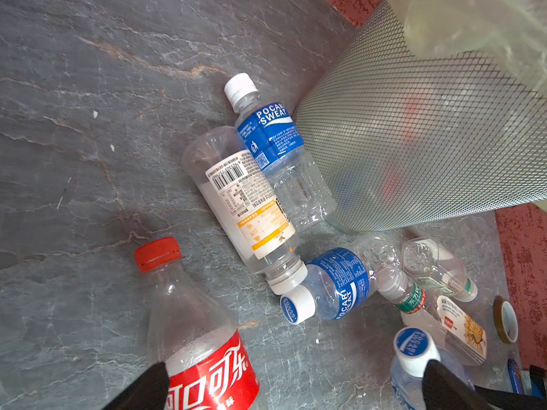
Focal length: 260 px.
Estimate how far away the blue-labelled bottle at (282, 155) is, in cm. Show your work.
Real span ≈ 16.1 cm
Edge pixels: (236, 74), (320, 221)
Apparent span = √((320 − 236)² + (221 − 74)²) = 169 px
Depth = focal length × real span / apparent span = 260 × 16.1 / 169 = 24.8 cm
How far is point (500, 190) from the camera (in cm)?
21.1
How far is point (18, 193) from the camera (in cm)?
18.2
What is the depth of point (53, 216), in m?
0.190
